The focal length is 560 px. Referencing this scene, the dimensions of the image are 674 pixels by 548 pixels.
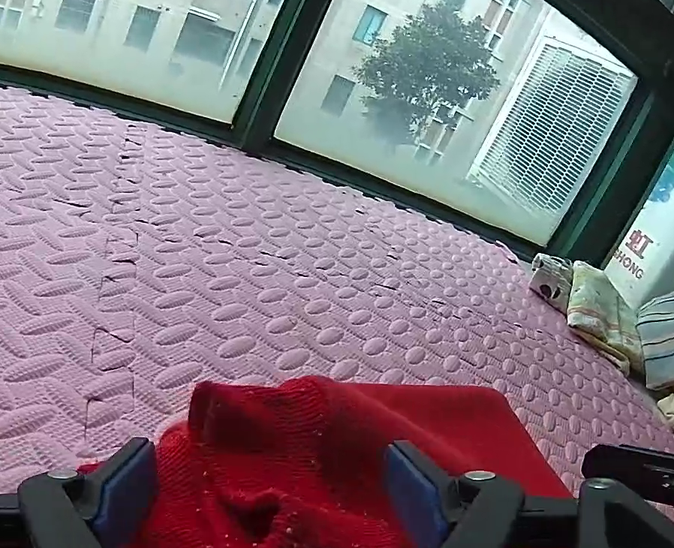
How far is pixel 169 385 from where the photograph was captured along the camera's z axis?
27.2 centimetres

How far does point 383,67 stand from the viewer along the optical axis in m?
0.75

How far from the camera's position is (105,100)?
64.3cm

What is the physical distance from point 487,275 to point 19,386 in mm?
592

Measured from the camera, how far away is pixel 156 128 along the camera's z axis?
64.3cm

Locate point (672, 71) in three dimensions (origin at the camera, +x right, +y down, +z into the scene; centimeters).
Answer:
(59.8, -36.1, 80.8)

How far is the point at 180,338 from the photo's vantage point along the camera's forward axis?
0.31 metres

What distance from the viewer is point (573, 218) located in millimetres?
959

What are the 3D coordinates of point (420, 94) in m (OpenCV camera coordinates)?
(0.126, -0.264, 0.787)

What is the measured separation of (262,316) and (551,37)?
69.9 cm

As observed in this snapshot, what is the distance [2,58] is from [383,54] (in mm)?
514

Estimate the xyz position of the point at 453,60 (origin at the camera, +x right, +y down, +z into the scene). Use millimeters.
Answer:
(177, -314, 770)

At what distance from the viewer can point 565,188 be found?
951mm

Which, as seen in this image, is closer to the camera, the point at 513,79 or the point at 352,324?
the point at 352,324

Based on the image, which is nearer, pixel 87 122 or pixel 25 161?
pixel 25 161

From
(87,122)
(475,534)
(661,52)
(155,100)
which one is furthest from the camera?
(661,52)

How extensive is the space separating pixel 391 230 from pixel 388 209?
0.09 metres

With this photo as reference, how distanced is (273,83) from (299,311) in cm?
39.5

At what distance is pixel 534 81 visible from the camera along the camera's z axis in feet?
2.69

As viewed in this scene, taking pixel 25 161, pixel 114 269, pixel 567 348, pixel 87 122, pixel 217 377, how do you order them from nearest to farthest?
1. pixel 217 377
2. pixel 114 269
3. pixel 25 161
4. pixel 87 122
5. pixel 567 348

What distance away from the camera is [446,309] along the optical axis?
539 mm

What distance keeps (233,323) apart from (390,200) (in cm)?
51.7

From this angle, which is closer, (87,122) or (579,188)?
(87,122)
